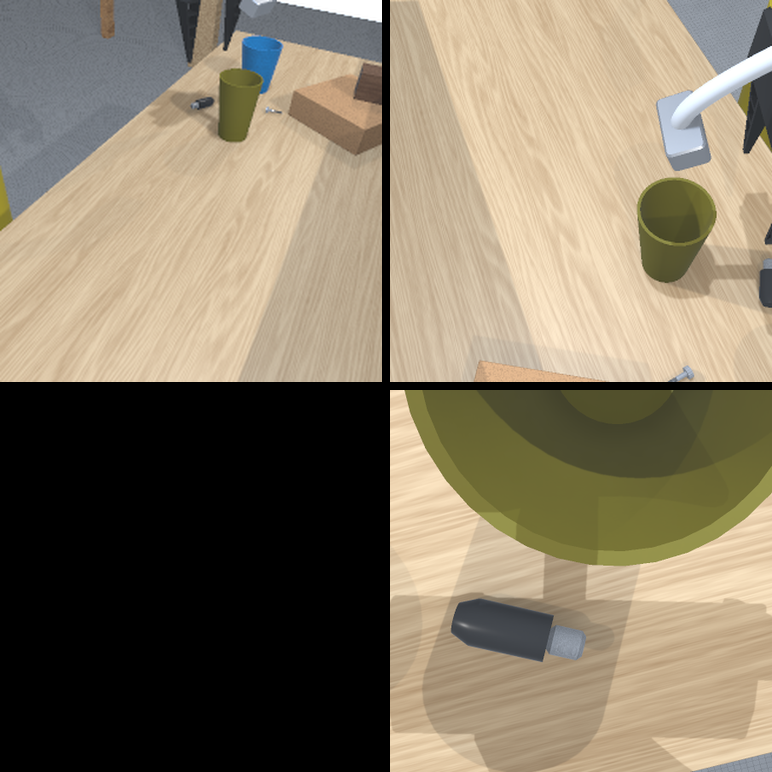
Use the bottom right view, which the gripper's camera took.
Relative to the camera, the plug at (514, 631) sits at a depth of 21.6 cm.
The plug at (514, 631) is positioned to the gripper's left.
